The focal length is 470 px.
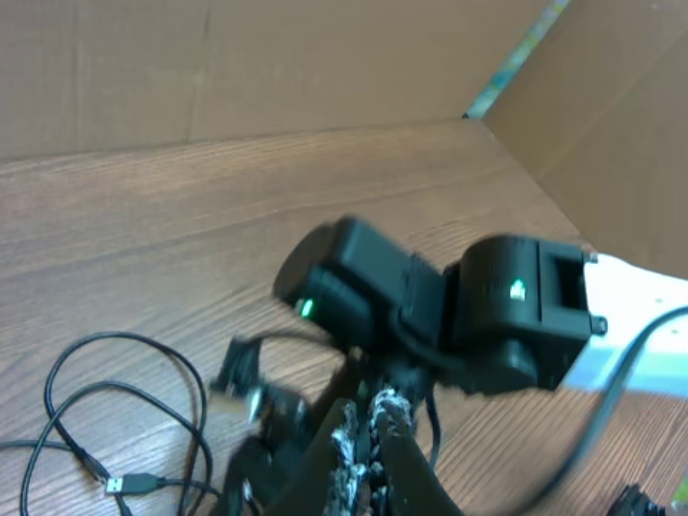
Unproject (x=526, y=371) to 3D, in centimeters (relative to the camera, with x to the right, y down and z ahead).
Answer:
(9.2, 5.7, 22.8)

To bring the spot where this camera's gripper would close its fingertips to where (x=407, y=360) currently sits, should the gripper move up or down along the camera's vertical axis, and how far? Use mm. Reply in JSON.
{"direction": "down", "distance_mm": 27}

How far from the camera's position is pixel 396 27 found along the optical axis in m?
0.75

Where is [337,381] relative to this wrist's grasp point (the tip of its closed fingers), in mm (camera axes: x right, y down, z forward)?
(-8, 45, 202)

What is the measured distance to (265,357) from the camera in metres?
0.56

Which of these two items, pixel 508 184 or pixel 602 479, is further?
pixel 508 184

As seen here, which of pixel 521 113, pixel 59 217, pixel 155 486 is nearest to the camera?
pixel 155 486

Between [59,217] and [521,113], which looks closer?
[59,217]

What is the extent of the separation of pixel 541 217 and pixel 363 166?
1.378 feet

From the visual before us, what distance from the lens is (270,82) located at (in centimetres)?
70.0

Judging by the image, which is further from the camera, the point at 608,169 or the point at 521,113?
the point at 521,113

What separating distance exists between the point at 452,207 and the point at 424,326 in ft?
2.13

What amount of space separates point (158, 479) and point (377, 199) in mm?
529

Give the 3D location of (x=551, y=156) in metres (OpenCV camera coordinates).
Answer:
(0.471, -0.230, 1.029)

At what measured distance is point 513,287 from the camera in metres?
0.24

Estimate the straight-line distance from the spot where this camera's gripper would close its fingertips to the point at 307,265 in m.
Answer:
0.17

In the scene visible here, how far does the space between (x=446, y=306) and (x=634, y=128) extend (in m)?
0.84

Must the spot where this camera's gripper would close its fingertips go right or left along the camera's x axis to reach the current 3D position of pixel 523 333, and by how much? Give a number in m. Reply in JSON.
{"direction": "right", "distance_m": 0.084}

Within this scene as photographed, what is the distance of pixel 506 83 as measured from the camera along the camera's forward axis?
1075 mm

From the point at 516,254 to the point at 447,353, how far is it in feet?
0.22

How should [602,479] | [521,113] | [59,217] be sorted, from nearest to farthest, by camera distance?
[59,217] < [602,479] < [521,113]

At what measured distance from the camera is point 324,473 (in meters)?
0.06

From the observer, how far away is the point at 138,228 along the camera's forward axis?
594 millimetres

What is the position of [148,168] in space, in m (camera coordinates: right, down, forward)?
(-0.268, -0.123, 0.655)

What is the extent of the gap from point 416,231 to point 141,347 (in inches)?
18.34

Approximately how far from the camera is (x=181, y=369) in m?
0.51

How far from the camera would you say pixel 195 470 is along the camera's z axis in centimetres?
45.8
